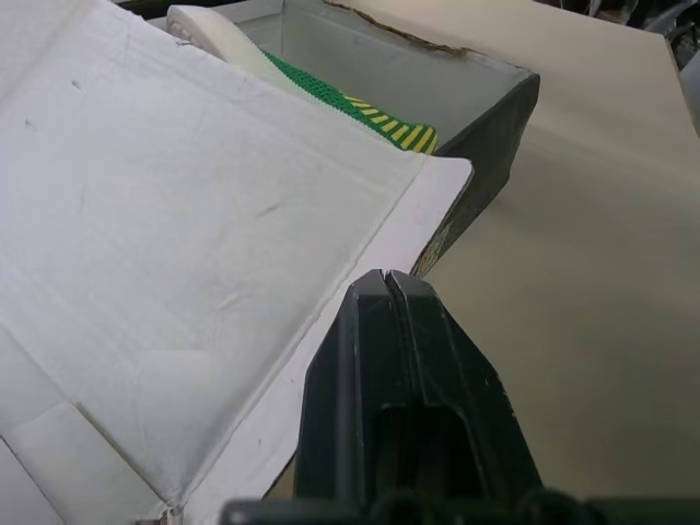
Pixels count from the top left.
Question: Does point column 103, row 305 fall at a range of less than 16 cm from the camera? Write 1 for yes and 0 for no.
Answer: 1

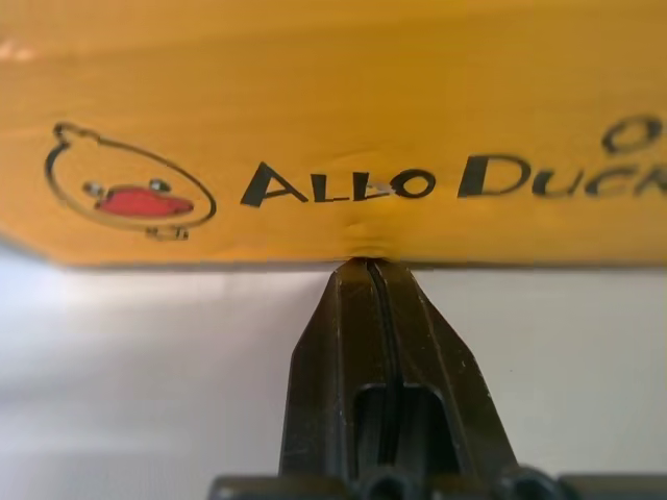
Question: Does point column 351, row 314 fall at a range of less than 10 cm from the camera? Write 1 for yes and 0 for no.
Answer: 1

